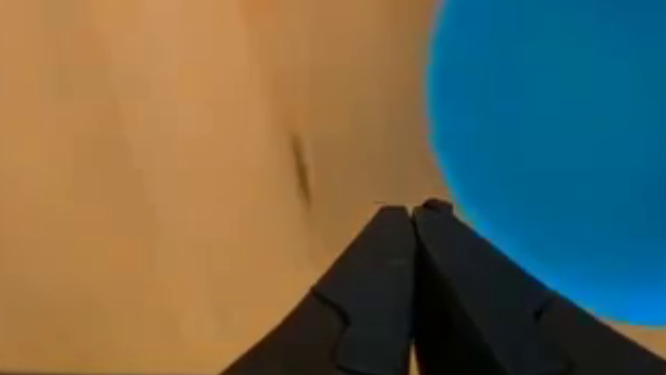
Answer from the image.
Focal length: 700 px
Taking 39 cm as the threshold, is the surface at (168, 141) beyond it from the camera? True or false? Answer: false
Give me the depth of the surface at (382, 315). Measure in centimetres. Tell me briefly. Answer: 7.1 cm from the camera.
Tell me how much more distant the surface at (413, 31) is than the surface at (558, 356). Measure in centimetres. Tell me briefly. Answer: 16.6 cm more distance.
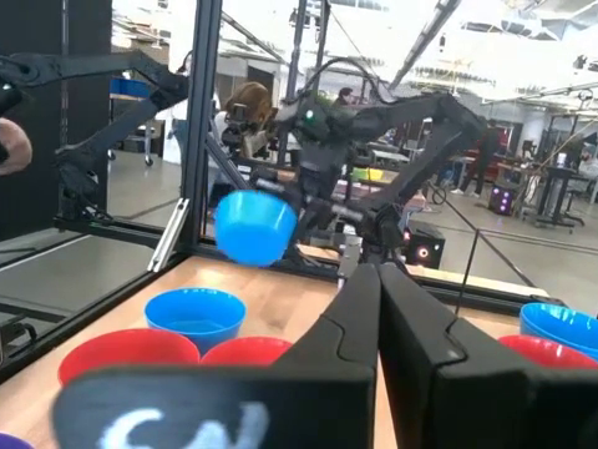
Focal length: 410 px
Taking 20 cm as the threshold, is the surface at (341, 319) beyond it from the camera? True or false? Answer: false
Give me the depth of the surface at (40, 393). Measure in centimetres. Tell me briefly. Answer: 40.1 cm from the camera.
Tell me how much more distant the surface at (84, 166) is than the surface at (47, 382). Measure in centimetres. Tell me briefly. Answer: 34.3 cm more distance.
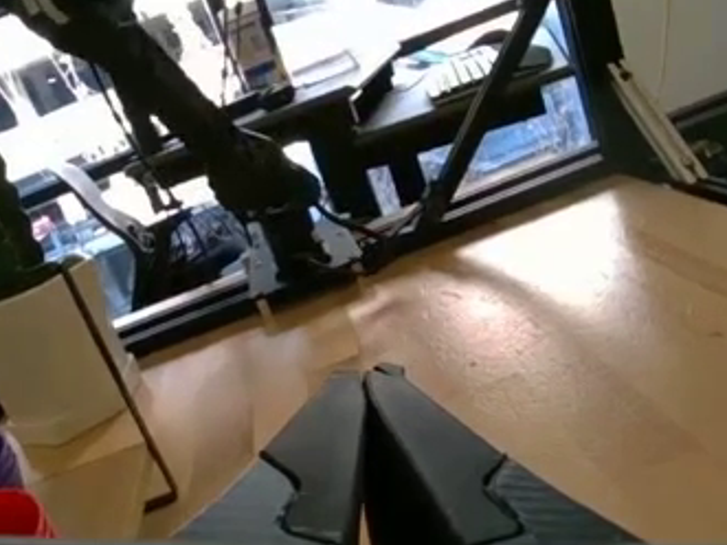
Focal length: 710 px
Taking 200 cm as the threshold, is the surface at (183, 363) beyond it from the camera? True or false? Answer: false
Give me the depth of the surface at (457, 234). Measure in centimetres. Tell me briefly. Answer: 78.1 cm from the camera.
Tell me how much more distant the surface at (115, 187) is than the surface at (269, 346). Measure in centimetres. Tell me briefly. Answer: 228.9 cm more distance.
